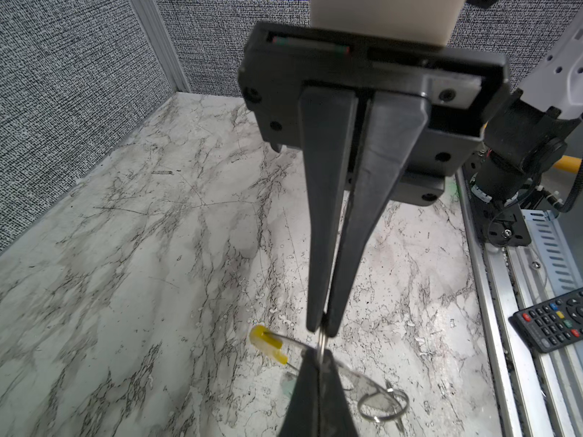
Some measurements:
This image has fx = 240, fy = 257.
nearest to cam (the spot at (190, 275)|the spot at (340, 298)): The spot at (340, 298)
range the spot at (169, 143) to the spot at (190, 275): 13.0 in
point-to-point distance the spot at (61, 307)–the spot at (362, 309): 15.9 in
